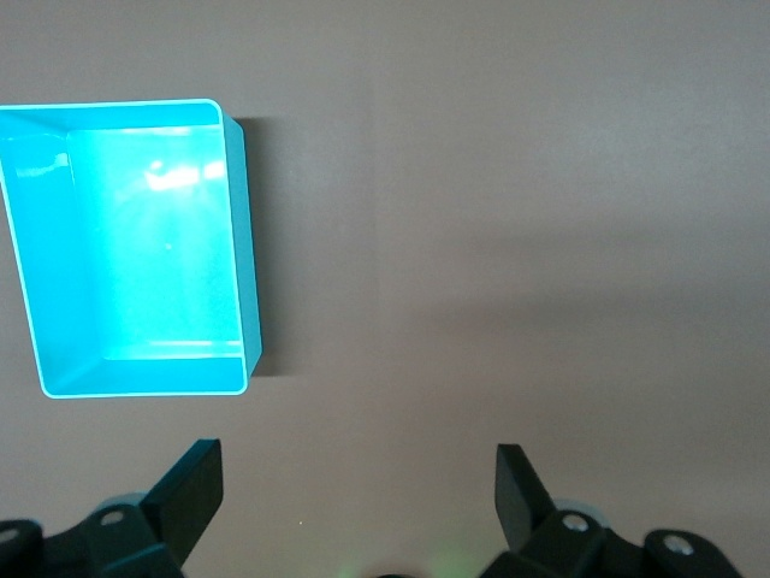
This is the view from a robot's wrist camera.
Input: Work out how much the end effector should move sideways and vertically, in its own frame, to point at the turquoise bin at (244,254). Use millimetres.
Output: Left 163 millimetres and up 75 millimetres.
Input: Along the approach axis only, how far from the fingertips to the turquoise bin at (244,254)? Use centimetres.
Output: 40.3 centimetres.
